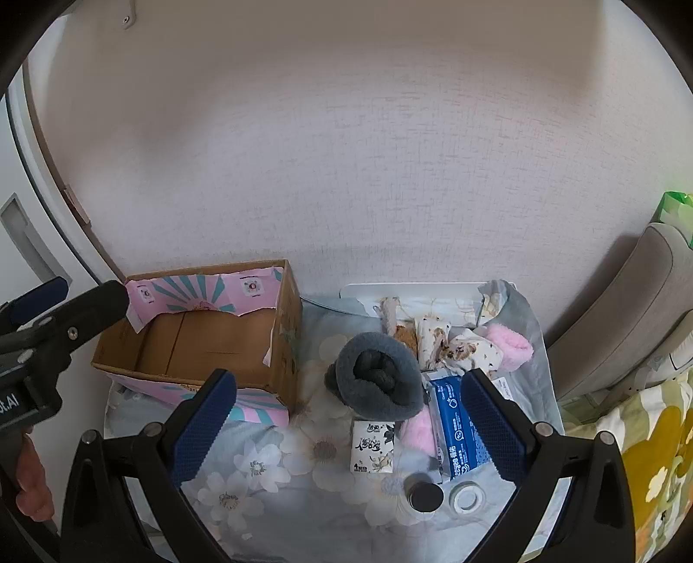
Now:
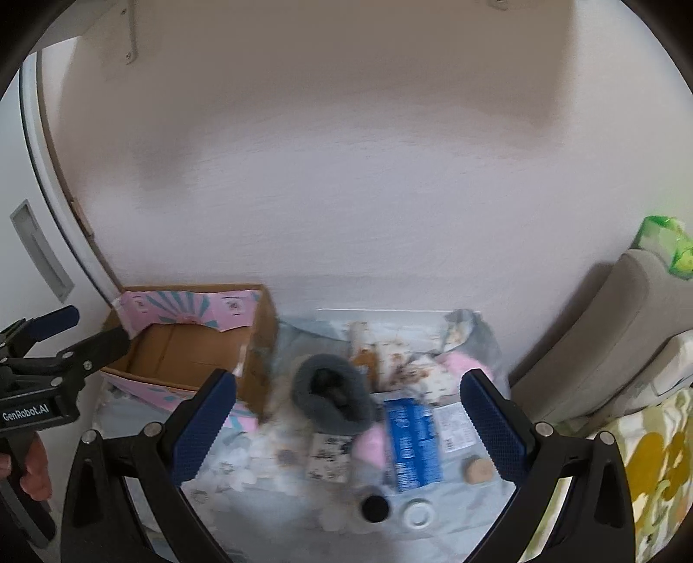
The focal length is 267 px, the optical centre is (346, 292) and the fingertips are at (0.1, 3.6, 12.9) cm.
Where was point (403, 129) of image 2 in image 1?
[446, 87]
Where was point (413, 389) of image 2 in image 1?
[461, 366]
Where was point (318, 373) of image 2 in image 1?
[363, 355]
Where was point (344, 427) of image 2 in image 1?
[392, 412]
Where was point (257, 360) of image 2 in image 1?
[286, 345]
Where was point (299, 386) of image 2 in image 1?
[344, 371]
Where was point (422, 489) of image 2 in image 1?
[471, 472]
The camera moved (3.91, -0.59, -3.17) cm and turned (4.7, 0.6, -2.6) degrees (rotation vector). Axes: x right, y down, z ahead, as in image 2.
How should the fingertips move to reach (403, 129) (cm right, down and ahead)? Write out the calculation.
Same point in image 1: (446, 87)
Lens distortion: too large to triangulate
Depth by eye ≈ 21.9 cm
Right of the camera ≈ 5.5 cm
Down from the camera ≈ -15.8 cm
From the fingertips = (right, down, depth) - fingertips = (5.5, -15.8, 21.9) - (0.1, 3.6, 12.9) = (5.4, -19.4, 9.0) cm
Between the fingers? no
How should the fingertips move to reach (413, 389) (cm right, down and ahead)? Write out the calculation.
Same point in image 1: (461, 366)
Lens distortion: too large to triangulate
Depth by eye ≈ 28.4 cm
Right of the camera ≈ 7.6 cm
Down from the camera ≈ 11.2 cm
From the fingertips = (right, down, depth) - fingertips = (7.6, 11.2, 28.4) - (0.1, 3.6, 12.9) = (7.5, 7.6, 15.5) cm
Between the fingers? no
